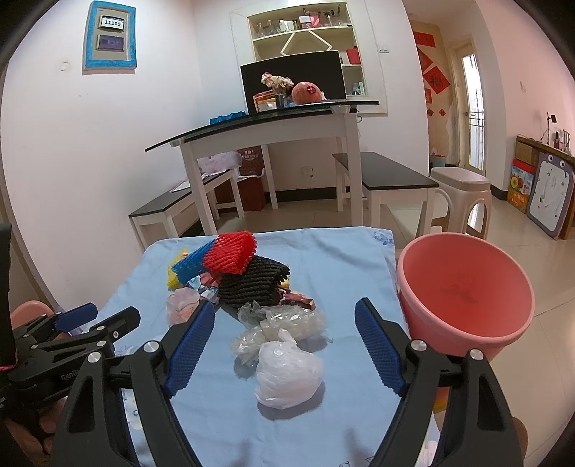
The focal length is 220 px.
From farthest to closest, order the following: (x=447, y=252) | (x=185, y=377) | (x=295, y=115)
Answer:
(x=295, y=115) → (x=447, y=252) → (x=185, y=377)

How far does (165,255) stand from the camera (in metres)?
0.433

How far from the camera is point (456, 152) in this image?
90.21 inches

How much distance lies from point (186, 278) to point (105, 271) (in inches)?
36.73

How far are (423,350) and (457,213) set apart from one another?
3.154ft

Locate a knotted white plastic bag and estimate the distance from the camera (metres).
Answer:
(288, 374), 0.150 metres

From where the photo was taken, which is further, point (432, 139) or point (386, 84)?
point (432, 139)

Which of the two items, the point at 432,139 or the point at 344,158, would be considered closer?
the point at 344,158

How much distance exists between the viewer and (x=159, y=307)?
0.301 meters

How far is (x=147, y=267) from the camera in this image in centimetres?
40.3

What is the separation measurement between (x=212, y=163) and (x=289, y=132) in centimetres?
106.5

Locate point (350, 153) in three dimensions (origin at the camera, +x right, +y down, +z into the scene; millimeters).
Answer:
(204, -284, 643)

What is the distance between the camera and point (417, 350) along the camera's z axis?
0.067m

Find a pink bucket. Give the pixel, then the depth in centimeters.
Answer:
(449, 338), 16.0 centimeters

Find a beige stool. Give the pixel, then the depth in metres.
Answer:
(460, 194), 0.692 metres

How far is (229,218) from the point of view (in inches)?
74.51

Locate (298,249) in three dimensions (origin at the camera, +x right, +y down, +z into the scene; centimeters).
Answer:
(2.0, 1.1, 38.5)

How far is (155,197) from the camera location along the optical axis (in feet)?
4.052

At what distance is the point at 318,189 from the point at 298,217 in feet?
1.306

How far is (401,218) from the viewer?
1439 millimetres
